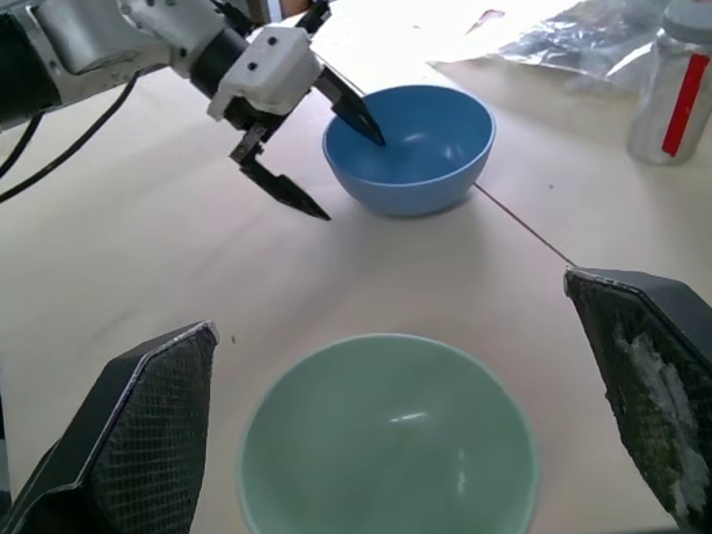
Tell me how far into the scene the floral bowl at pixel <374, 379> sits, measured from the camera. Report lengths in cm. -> Not in view.
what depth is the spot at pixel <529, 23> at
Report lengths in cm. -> 53.3 cm.
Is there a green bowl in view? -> Yes.
